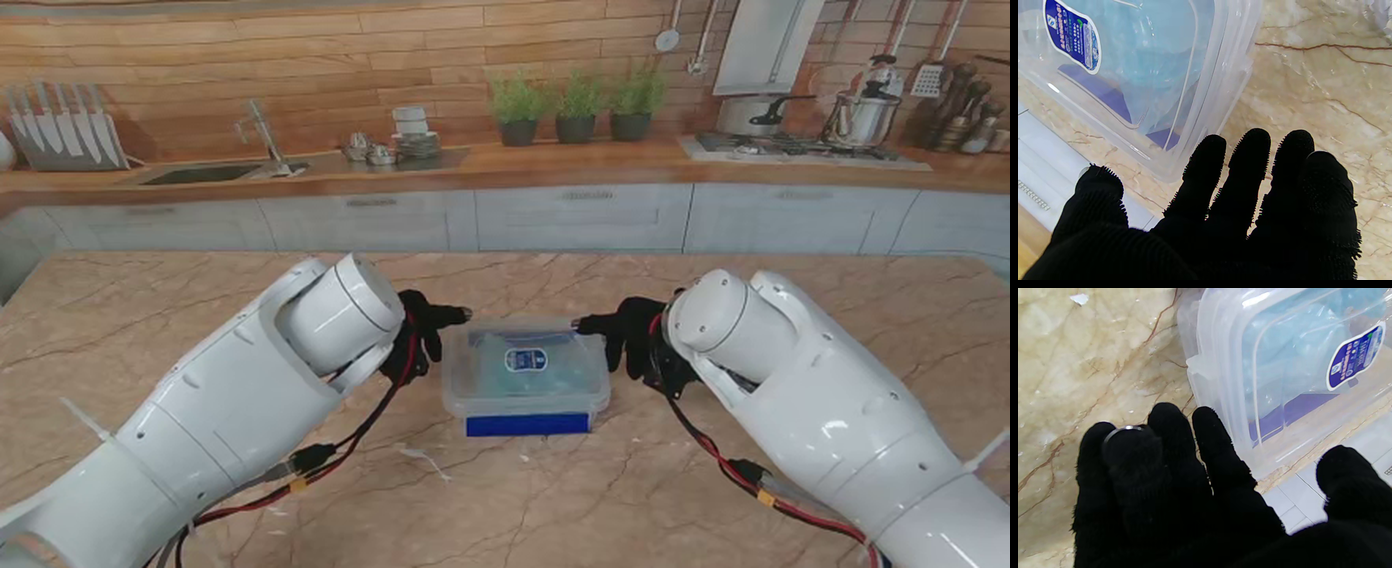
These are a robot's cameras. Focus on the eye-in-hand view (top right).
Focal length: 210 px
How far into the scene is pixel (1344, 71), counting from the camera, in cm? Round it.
14 cm

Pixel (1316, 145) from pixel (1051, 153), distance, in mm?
452 mm

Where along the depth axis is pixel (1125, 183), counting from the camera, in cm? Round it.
38 cm

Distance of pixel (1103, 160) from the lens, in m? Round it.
0.38 m

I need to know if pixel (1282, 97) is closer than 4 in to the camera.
nope

